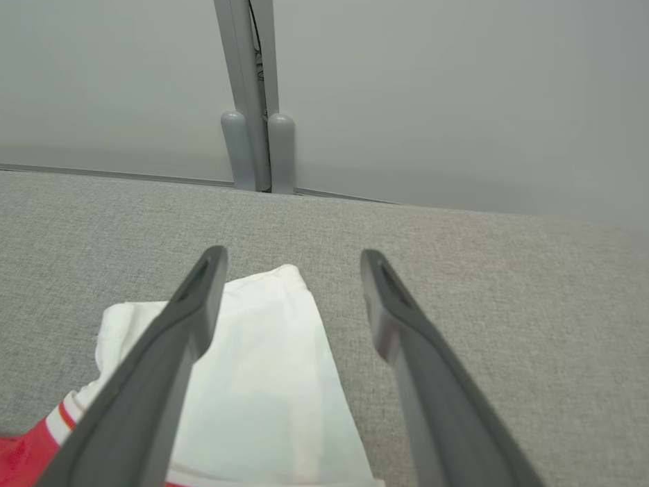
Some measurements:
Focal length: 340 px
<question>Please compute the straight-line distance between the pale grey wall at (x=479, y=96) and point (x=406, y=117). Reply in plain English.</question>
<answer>The 3D distance between the pale grey wall at (x=479, y=96) and point (x=406, y=117) comes to 8.9 centimetres.</answer>
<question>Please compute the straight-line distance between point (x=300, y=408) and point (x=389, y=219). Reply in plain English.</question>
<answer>The 3D distance between point (x=300, y=408) and point (x=389, y=219) comes to 14.6 centimetres.</answer>
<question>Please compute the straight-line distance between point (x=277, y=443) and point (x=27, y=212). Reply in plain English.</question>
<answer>The 3D distance between point (x=277, y=443) and point (x=27, y=212) comes to 24.7 centimetres.</answer>
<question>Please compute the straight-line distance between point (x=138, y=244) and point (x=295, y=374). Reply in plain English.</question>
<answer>The 3D distance between point (x=138, y=244) and point (x=295, y=374) comes to 13.7 centimetres.</answer>
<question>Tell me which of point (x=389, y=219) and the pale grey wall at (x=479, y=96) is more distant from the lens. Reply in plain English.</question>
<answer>Of point (x=389, y=219) and the pale grey wall at (x=479, y=96), the one sitting further away is the pale grey wall at (x=479, y=96).</answer>
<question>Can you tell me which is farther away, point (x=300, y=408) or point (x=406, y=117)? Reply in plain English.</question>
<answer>Depth comparison of point (x=300, y=408) and point (x=406, y=117): the farther is point (x=406, y=117).</answer>
